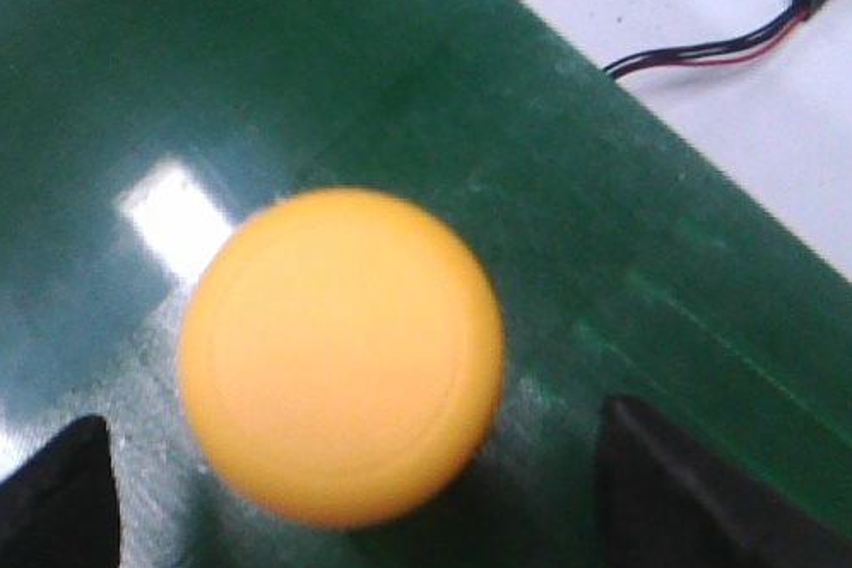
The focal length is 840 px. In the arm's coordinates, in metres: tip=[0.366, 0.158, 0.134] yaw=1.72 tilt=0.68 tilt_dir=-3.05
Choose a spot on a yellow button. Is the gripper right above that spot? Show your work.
Yellow button: at (343, 356)
Going straight down, the gripper lands at: (368, 473)
Error right in the picture: about -0.003 m
Error up in the picture: about 0.011 m
Picture right, in the arm's axes = (cos(yaw), sin(yaw)) = (cos(1.72), sin(1.72)) = (-0.149, 0.989)
Picture up, in the arm's axes = (-sin(yaw), cos(yaw)) = (-0.989, -0.149)
Move = error right * picture right + error up * picture up = -0.003 * (-0.149, 0.989) + 0.011 * (-0.989, -0.149) = (-0.010, -0.005) m
Target = tip + move = (0.366, 0.158) + (-0.010, -0.005) = (0.356, 0.153) m
Length of the move = sqrt((-0.010)^2 + (-0.005)^2) = 0.011 m
Lined up (within 0.02 m)? 0.011 < 0.02, so yes
